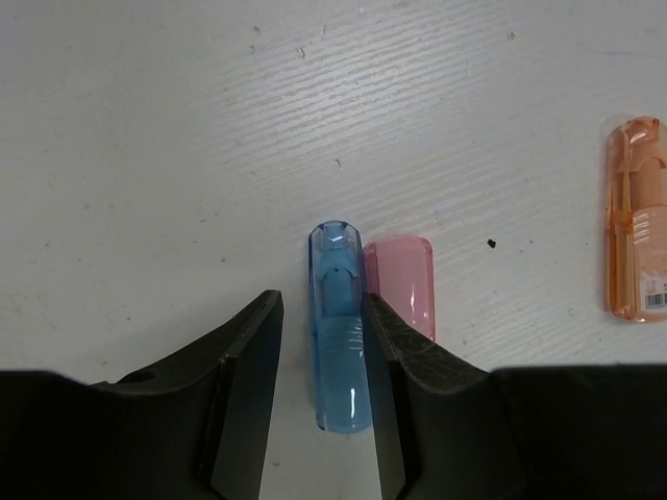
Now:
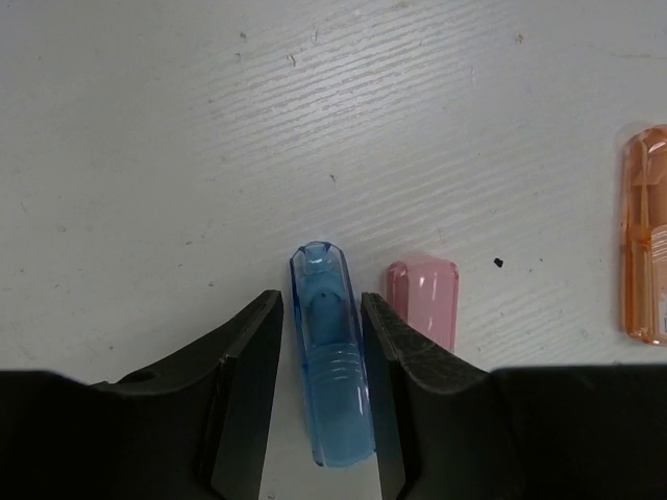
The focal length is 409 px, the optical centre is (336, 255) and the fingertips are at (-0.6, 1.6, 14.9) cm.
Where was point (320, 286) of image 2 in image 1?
[334, 261]
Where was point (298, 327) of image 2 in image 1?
[311, 298]
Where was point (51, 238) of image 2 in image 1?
[74, 214]
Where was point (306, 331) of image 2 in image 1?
[319, 302]
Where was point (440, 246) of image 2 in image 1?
[437, 227]
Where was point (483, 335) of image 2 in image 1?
[477, 312]
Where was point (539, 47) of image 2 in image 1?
[529, 44]
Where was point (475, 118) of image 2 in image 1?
[470, 108]
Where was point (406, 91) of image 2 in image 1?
[407, 82]
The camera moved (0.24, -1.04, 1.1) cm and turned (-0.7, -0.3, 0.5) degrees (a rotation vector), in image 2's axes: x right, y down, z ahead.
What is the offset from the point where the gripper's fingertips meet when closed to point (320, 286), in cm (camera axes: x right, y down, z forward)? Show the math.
Same point in image 1: (334, 261)
Lens distortion: small
Corrected for the turn = (334, 261) rotated by (0.7, 0.3, -0.5) degrees = (336, 256)
Disparity in y = 256 - 286 = -30 px
Pixels from centre = 256 - 255 = 1 px
Depth = (focal length * move down - pixels from centre * move ahead) / disparity = (409 * (-1.04) - 1 * 1.1) / (-30) = (-425.36 - 1.1) / (-30) = -426.46 / (-30) = 14.2 cm
Right of the camera = (x - centre x) * depth / focal length = (320 - 336) * 14.2 / 409 = -0.6 cm
Down from the camera = (y - centre y) * depth / focal length = (286 - 255) * 14.2 / 409 = 1.1 cm
Offset = (right, down, depth) - fingertips = (-0.6, 1.1, 14.2) - (-0.6, 1.6, 14.9) = (0.0, -0.5, -0.7) cm
Would closing now pinch that exact spot? yes
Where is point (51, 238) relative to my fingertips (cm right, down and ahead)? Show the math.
Same point in image 1: (74, 214)
Lens distortion: small
Corrected for the turn = (74, 214) rotated by (0.7, 0.3, -0.5) degrees = (76, 211)
Disparity in y = 211 - 238 = -27 px
Pixels from centre = 211 - 255 = -44 px
Depth = (focal length * move down - pixels from centre * move ahead) / disparity = (409 * (-1.04) - (-44) * 1.1) / (-27) = (-425.36 - (-48.4)) / (-27) = -376.96 / (-27) = 14.0 cm
Right of the camera = (x - centre x) * depth / focal length = (51 - 336) * 14.0 / 409 = -9.8 cm
Down from the camera = (y - centre y) * depth / focal length = (238 - 255) * 14.0 / 409 = -0.6 cm
Offset = (right, down, depth) - fingertips = (-9.8, -0.6, 14.0) - (-0.6, 1.6, 14.9) = (-9.2, -2.2, -0.9) cm
Would closing now pinch that exact spot? no
